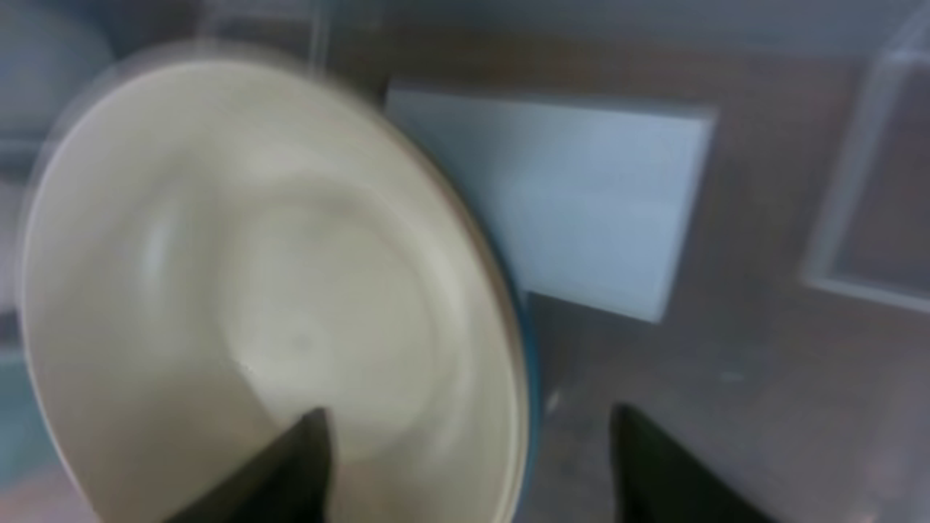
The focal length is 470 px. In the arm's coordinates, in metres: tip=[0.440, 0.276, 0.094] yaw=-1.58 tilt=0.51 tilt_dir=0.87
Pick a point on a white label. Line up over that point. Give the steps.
White label: pixel (583, 204)
Going straight down, the gripper lands at: (562, 324)
Offset right in the image ≈ 0.007 m
Offset up in the image ≈ 0.046 m
Image right, in the arm's axes = (cos(yaw), sin(yaw)) = (cos(-1.58), sin(-1.58)) = (-0.009, -1.000)
Image up, in the arm's axes = (-sin(yaw), cos(yaw)) = (1.000, -0.009)
Move = offset right * image right + offset up * image up = 0.007 * (-0.009, -1.000) + 0.046 * (1.000, -0.009) = (0.046, -0.007) m
Target = tip + move = (0.440, 0.276) + (0.046, -0.007) = (0.486, 0.269) m
Distance to move = sqrt(0.046^2 + (-0.007)^2) = 0.047 m
Lined up already (within 0.02 m)? 0.047 >= 0.02, so no
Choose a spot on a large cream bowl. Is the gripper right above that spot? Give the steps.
Large cream bowl: pixel (262, 304)
Going straight down, the gripper lands at: (562, 324)
Offset right in the image ≈ -0.135 m
Offset up in the image ≈ 0.000 m
Image right, in the arm's axes = (cos(yaw), sin(yaw)) = (cos(-1.58), sin(-1.58)) = (-0.009, -1.000)
Image up, in the arm's axes = (-sin(yaw), cos(yaw)) = (1.000, -0.009)
Move = offset right * image right + offset up * image up = -0.135 * (-0.009, -1.000) + 0.000 * (1.000, -0.009) = (0.001, 0.135) m
Target = tip + move = (0.440, 0.276) + (0.001, 0.135) = (0.441, 0.411) m
Distance to move = sqrt(0.001^2 + 0.135^2) = 0.135 m
Lined up (within 0.02 m)? 0.135 >= 0.02, so no
